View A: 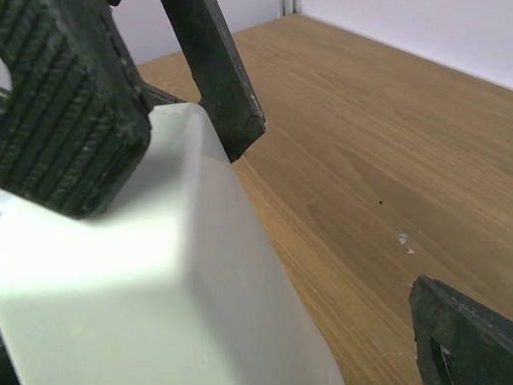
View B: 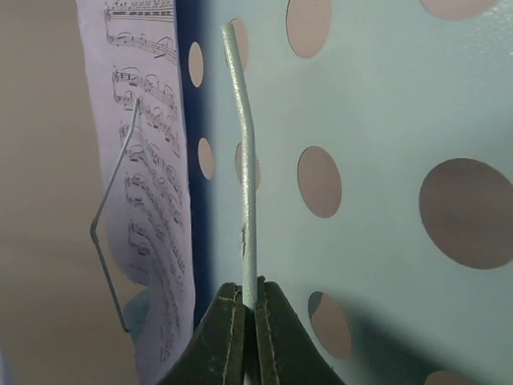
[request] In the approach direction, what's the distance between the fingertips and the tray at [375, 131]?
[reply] Something like 1.1 cm.
